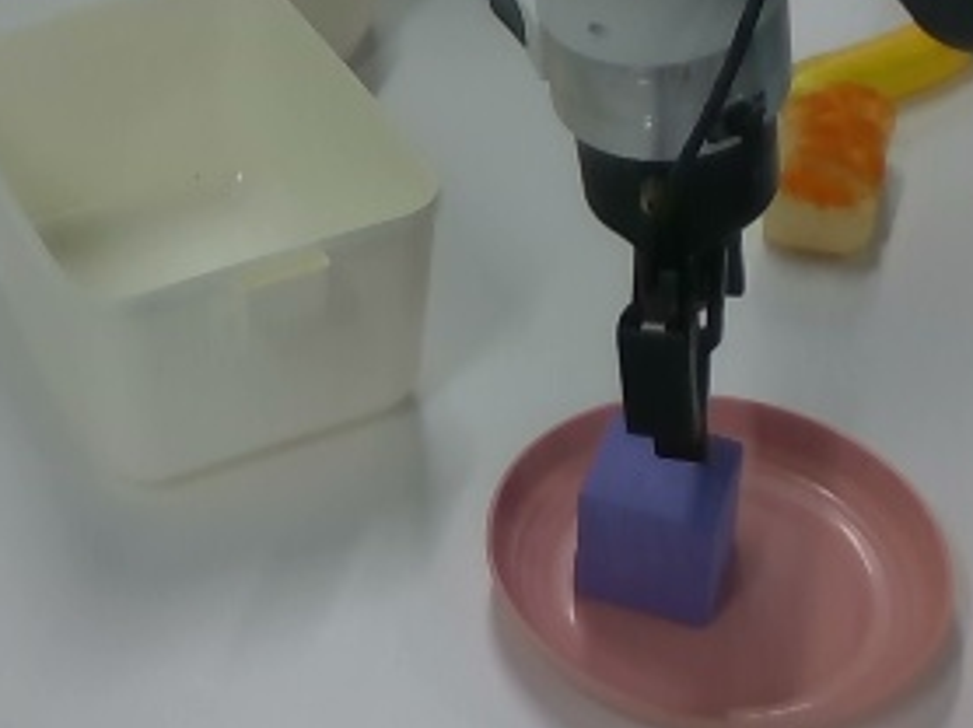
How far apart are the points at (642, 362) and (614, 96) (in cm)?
11.7
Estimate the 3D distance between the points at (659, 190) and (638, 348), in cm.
6.3
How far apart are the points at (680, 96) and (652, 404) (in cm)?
15.2
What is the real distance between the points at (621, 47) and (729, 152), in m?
0.075
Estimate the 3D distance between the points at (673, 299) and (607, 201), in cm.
4.6
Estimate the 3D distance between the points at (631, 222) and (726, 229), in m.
0.035
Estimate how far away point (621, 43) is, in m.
0.725
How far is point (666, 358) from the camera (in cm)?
79.7
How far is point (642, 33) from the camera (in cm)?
71.9
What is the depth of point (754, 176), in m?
0.783
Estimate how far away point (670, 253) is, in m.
0.801
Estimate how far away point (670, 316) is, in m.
0.803
